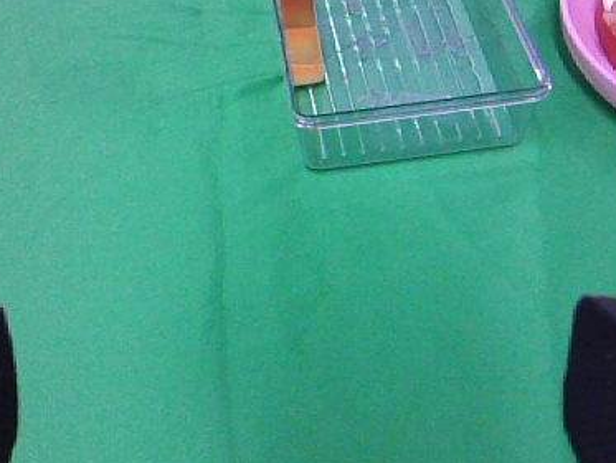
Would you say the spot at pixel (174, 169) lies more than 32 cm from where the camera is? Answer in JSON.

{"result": true}

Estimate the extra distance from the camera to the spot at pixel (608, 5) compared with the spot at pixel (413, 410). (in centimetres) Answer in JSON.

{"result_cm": 10.6}

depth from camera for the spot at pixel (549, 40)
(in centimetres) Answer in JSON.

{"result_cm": 49.5}

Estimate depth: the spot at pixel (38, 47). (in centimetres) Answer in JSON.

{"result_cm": 50.6}

